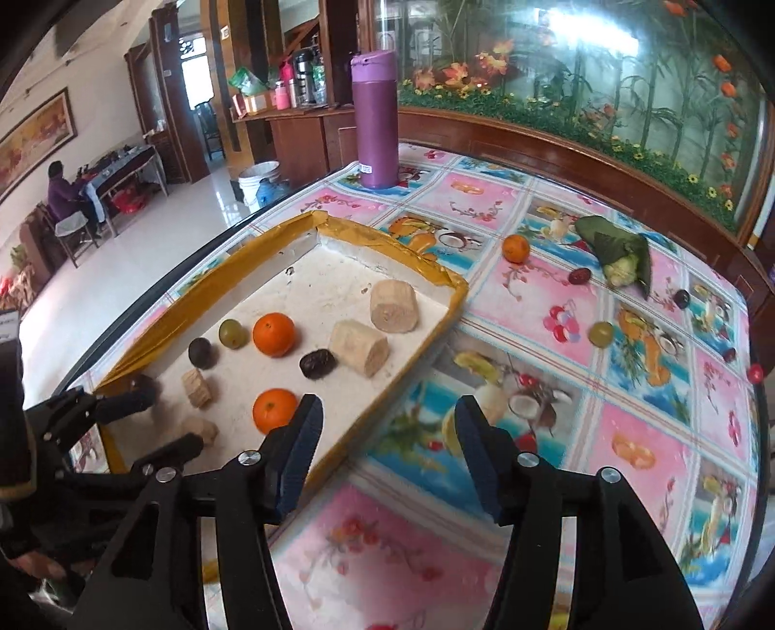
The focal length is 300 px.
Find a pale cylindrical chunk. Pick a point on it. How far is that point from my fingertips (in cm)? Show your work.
Where the fingertips would meet: at (387, 405), depth ≈ 12.9 cm
Pale cylindrical chunk: at (356, 344), depth ≈ 20.1 cm
Ahead = object depth − fingertip depth = 20.1 − 12.9 = 7.2 cm
Right of the fingertips ≈ -2.0 cm
Down from the fingertips ≈ -2.3 cm
Straight-line distance = √(ahead² + right² + down²) = √(7.2² + (-2.0)² + (-2.3)²) = 7.8 cm
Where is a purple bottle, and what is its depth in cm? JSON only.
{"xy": [375, 90], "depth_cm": 31.3}
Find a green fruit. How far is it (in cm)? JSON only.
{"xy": [232, 333], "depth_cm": 22.6}
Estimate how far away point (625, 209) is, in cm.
79.7
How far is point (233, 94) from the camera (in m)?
1.298
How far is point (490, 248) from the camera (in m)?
0.317
